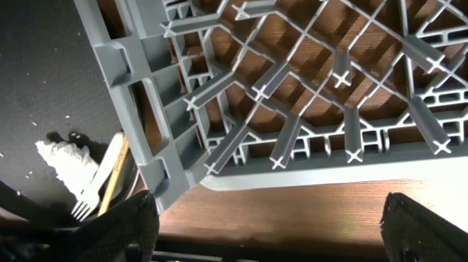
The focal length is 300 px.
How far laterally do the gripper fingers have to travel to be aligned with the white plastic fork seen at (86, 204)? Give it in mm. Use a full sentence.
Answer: The horizontal offset in the image from the tool tip to the white plastic fork seen at (86, 204) is 254 millimeters left.
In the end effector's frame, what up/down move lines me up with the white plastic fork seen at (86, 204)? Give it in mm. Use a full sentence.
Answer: The gripper's vertical error to the white plastic fork seen at (86, 204), expressed in its own frame, is 234 millimeters down.
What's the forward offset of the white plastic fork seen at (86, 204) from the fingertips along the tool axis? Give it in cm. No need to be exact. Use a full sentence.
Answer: In the gripper's forward direction, the gap from the tips to the white plastic fork seen at (86, 204) measures 24 centimeters.
